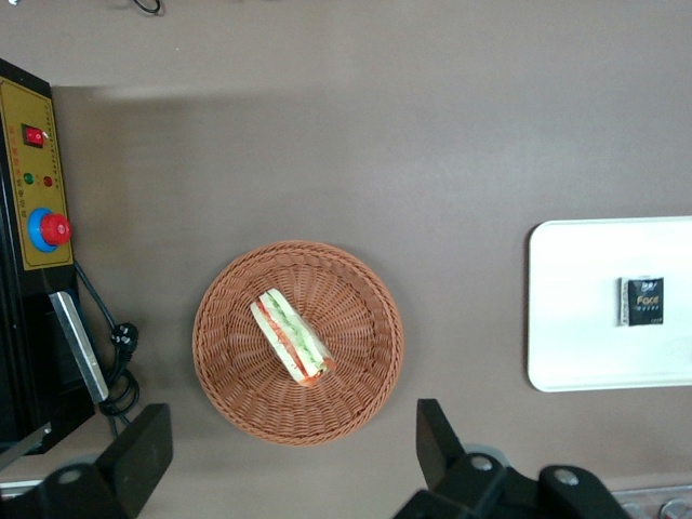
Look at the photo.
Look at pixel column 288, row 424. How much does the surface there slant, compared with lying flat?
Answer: 43°
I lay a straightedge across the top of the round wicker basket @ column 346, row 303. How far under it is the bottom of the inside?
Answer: 0.046 m
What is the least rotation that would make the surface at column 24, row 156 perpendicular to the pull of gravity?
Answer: 87°
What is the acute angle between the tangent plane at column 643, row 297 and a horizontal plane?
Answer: 2°
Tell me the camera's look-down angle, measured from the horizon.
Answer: 85°
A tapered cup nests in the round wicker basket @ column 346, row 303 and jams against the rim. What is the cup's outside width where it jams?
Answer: 0.275 m
